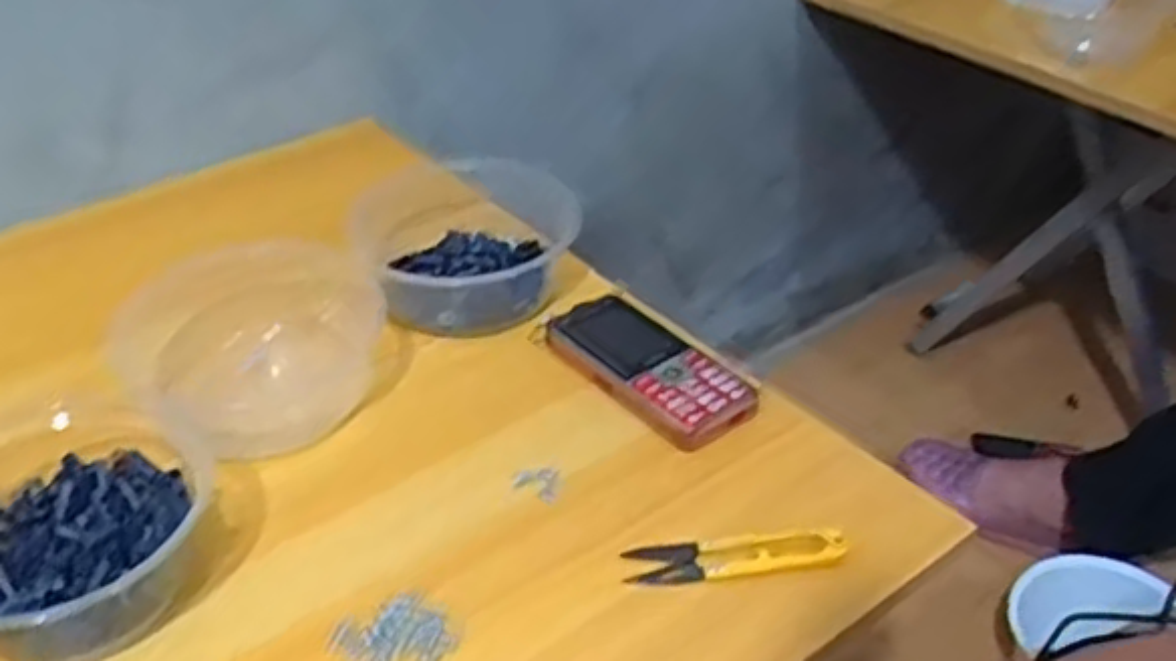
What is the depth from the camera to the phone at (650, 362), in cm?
64.3
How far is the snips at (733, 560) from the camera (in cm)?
53.7
